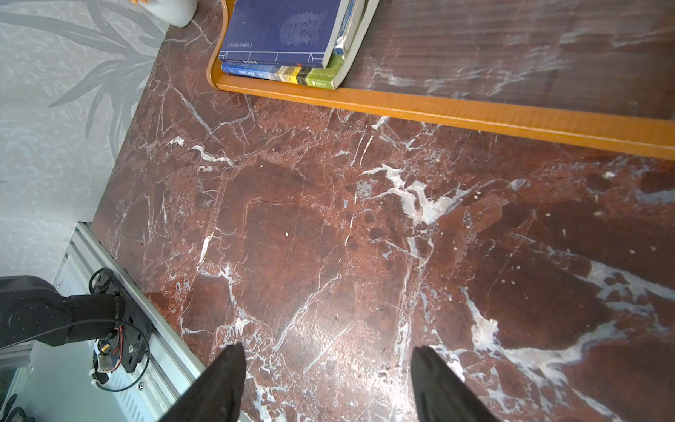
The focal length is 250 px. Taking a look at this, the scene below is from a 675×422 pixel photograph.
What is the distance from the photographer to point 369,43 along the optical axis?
0.940ft

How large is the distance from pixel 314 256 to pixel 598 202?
0.730 feet

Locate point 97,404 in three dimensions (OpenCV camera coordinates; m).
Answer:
(-0.377, 0.283, 0.382)

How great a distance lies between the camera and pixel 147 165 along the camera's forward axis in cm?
46.7

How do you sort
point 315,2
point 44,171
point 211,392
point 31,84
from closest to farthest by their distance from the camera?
point 211,392
point 315,2
point 31,84
point 44,171

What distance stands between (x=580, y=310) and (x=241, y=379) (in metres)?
0.206

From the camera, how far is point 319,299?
0.253m

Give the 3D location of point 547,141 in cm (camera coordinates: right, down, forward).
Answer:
(15.6, -4.8, 19.6)

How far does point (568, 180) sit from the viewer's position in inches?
7.36

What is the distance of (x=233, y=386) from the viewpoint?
0.270 feet

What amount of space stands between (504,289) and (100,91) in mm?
791

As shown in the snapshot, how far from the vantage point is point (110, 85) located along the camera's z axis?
0.548 meters

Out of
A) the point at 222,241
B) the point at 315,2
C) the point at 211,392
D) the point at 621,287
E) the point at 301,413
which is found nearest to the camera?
the point at 211,392

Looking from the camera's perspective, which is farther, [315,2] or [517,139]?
[315,2]

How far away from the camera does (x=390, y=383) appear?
0.689 ft

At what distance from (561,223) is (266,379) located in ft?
0.941

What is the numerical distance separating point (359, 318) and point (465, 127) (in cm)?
17.6

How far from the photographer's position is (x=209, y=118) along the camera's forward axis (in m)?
0.404

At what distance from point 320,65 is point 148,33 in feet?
1.941

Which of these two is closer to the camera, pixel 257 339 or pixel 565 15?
pixel 565 15

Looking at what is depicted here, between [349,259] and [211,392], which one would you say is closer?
[211,392]

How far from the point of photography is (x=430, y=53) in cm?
25.1

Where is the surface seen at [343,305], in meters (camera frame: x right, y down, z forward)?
(0.005, 0.083, 0.241)
